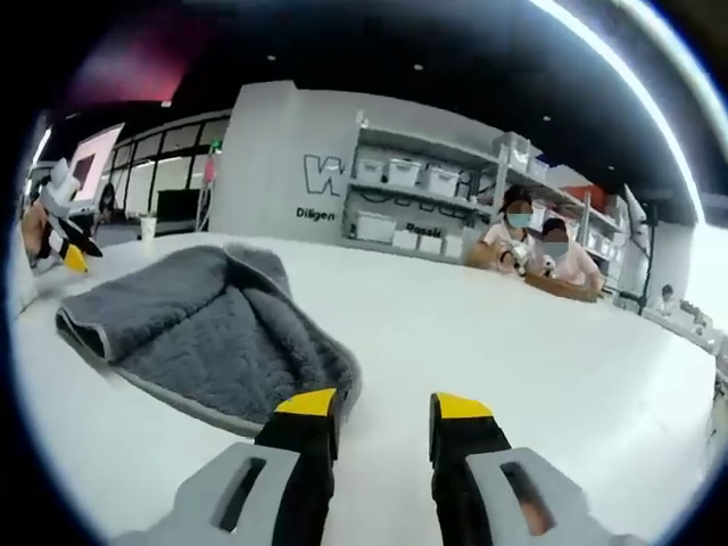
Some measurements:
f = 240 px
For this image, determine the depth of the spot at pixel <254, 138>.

around 2.23 m

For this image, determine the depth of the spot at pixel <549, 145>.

around 2.50 m

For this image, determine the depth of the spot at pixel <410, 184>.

around 2.06 m

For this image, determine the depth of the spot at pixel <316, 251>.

around 0.83 m

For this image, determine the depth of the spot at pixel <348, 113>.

around 2.38 m

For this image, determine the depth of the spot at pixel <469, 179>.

around 2.71 m

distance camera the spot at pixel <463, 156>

around 2.23 m

